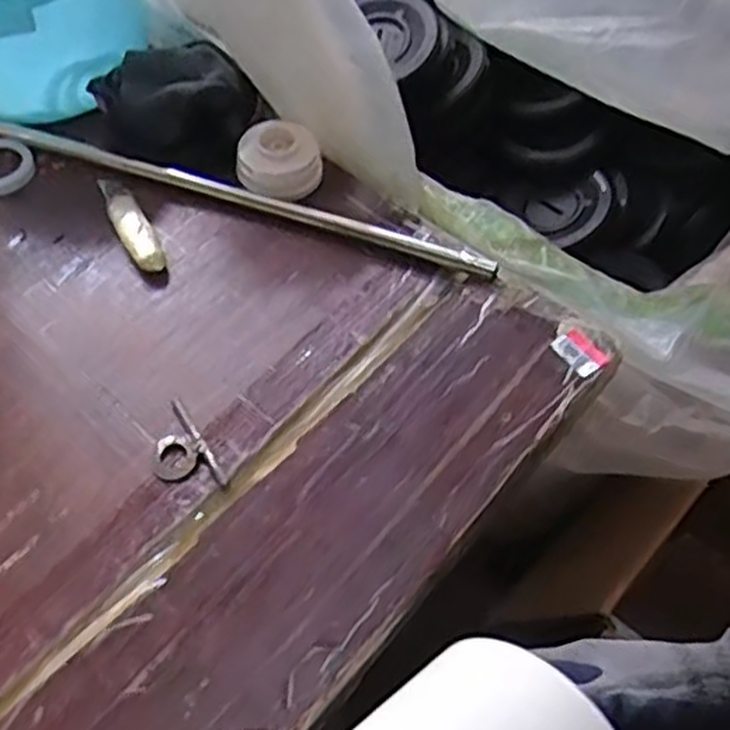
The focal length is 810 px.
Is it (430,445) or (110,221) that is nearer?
(430,445)

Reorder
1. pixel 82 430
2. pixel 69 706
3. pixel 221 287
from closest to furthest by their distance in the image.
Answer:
1. pixel 69 706
2. pixel 82 430
3. pixel 221 287

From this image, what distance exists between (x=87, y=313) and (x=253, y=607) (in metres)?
0.248

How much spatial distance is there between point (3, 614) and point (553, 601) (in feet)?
1.784

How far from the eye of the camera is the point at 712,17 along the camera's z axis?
71.7 cm

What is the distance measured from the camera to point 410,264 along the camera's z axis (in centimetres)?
63.0

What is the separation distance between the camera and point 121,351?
560mm

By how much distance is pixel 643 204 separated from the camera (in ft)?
3.209

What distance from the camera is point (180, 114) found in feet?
2.172

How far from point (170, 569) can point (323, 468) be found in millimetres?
114

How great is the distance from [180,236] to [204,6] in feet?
0.585

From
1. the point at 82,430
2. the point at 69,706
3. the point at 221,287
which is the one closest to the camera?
the point at 69,706

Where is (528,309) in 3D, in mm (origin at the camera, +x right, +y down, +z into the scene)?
(125, -42, 620)

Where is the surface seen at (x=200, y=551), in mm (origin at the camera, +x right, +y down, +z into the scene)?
(-100, 112, 484)

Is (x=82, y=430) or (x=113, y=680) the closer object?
(x=113, y=680)

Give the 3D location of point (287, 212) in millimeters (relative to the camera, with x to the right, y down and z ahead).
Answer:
(-63, -122, 643)

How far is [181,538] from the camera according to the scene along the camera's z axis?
1.608 ft

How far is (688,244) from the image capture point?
0.934 metres

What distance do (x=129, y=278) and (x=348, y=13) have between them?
10.52 inches

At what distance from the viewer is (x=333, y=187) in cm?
67.9

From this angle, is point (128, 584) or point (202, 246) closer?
point (128, 584)

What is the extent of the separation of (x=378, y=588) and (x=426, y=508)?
6.2cm

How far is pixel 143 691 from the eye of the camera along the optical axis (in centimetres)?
43.9
